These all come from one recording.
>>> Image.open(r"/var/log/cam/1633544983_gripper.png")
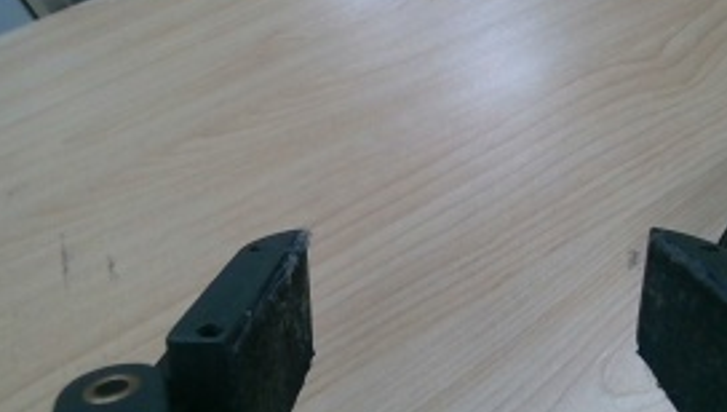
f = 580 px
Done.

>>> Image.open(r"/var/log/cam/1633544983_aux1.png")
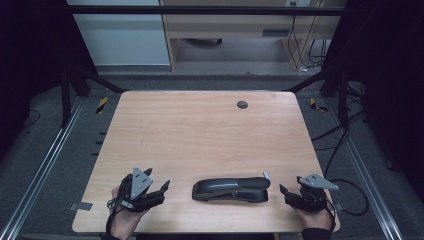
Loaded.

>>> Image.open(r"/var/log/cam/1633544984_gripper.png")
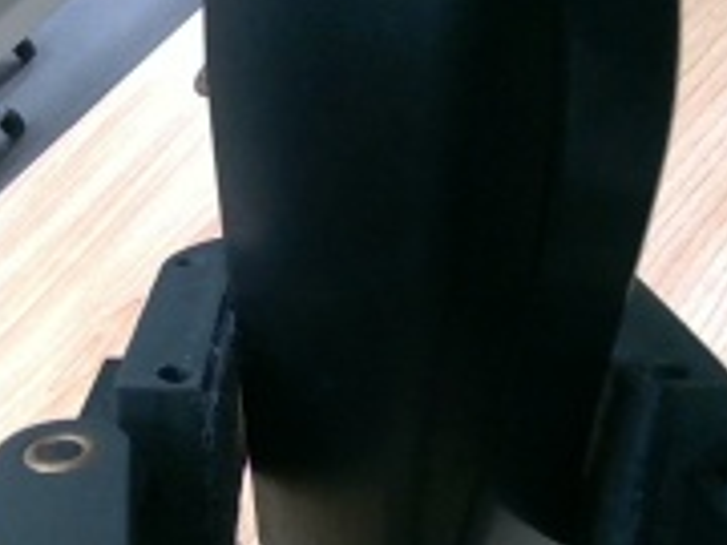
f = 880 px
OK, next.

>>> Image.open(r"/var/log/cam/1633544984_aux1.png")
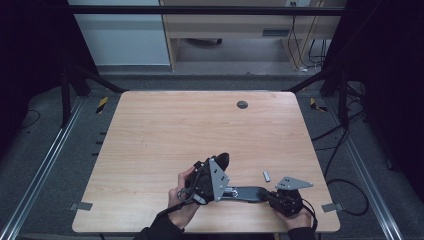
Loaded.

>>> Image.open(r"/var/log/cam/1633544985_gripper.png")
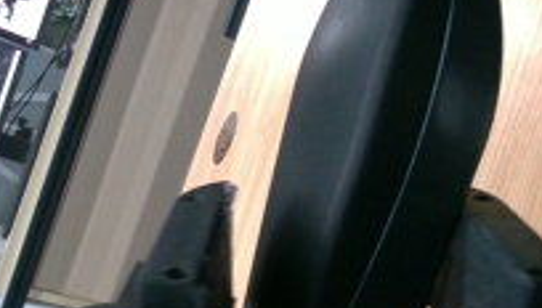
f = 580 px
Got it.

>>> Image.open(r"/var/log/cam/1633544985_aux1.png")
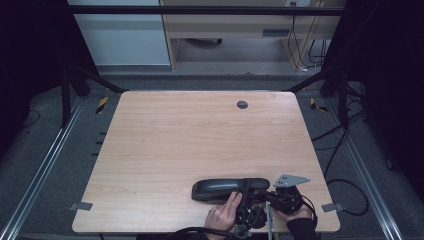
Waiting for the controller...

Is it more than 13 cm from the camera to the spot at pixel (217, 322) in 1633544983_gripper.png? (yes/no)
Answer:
No.
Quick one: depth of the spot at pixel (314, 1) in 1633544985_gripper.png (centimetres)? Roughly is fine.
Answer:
42 cm.
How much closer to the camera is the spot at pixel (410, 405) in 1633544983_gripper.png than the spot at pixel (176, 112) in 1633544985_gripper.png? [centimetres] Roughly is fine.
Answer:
140 cm.
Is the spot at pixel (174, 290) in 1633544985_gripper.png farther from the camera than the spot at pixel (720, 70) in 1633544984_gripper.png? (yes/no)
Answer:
No.
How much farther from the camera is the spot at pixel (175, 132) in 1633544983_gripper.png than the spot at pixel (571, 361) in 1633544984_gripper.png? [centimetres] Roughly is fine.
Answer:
27 cm.
